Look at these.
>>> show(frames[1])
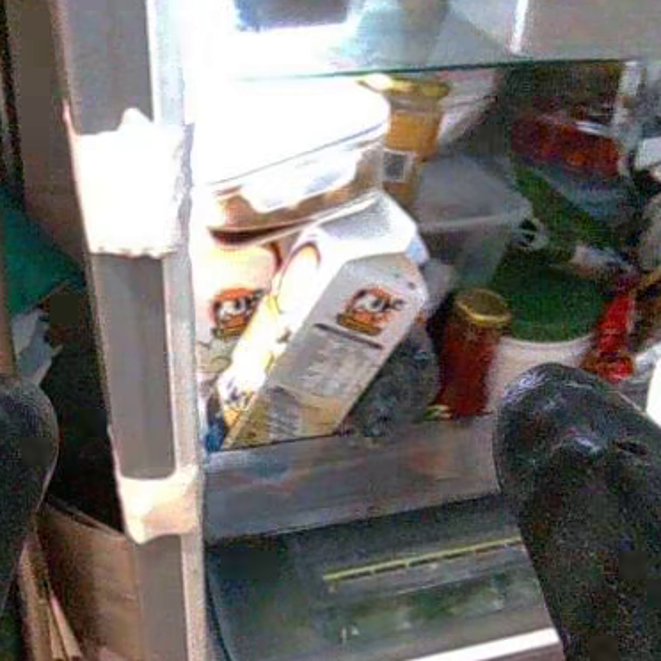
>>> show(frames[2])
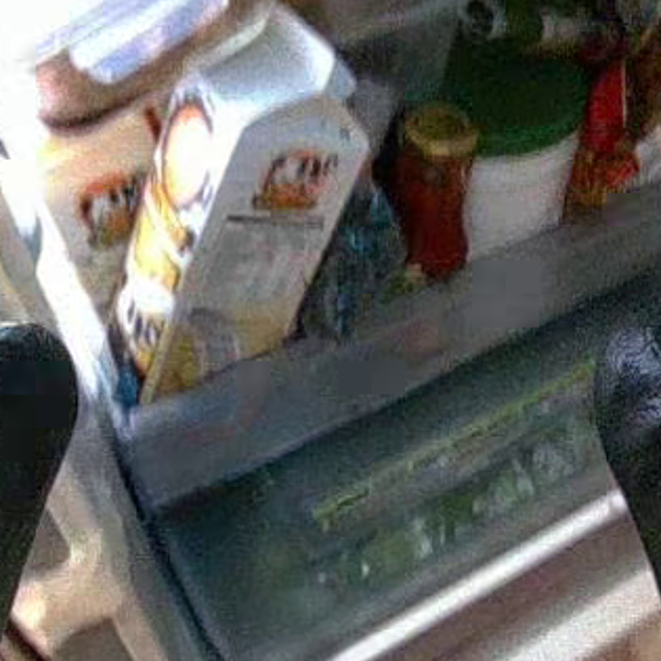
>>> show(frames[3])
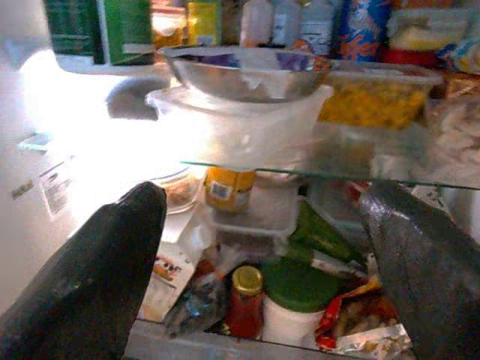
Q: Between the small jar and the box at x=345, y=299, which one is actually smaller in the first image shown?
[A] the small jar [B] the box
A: [A] the small jar
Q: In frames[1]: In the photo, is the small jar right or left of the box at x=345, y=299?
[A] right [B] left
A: [A] right
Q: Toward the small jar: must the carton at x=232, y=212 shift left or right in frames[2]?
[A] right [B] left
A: [A] right
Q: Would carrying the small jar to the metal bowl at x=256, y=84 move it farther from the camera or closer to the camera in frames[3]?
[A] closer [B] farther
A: [A] closer
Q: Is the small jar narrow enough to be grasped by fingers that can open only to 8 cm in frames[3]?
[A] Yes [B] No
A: [A] Yes
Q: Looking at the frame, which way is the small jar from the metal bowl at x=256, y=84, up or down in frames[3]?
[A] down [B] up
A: [A] down
